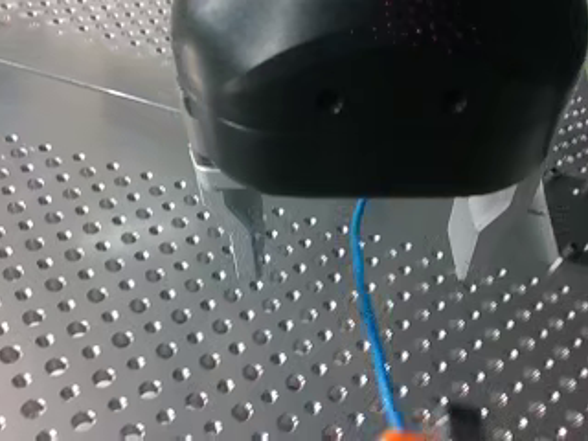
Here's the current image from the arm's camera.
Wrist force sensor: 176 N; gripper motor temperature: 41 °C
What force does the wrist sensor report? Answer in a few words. 176 N
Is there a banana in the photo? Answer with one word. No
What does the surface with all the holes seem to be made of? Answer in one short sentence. It seems to be made of metal.
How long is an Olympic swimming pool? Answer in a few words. 50 metres
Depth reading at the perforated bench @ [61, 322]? 25.5cm
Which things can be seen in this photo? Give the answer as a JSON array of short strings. ["black gripper body", "two gripper fingers", "blue cable", "orange object", "perforated metal surface"]
